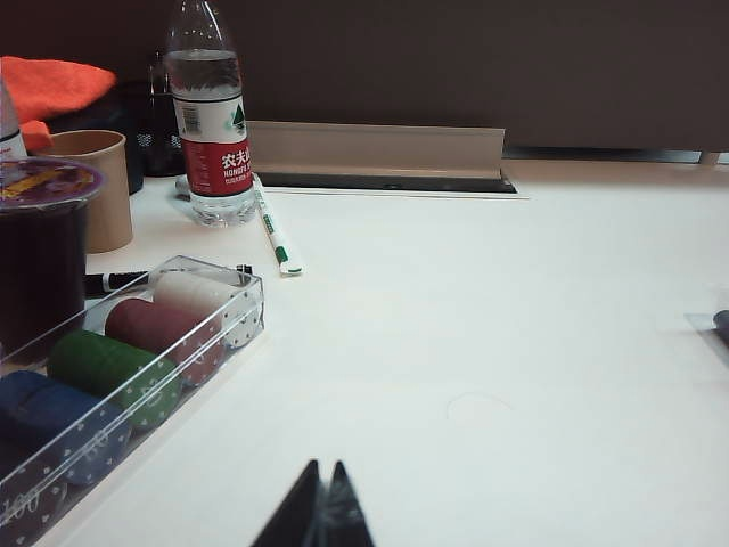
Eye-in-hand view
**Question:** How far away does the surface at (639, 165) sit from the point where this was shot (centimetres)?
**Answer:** 74 cm.

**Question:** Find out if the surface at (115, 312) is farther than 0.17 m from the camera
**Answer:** Yep.

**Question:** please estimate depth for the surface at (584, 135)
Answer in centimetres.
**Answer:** 73 cm.

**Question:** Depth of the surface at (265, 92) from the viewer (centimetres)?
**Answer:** 69 cm.

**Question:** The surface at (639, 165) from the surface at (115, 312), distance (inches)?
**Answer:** 28 in.

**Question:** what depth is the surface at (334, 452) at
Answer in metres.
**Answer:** 0.28 m.

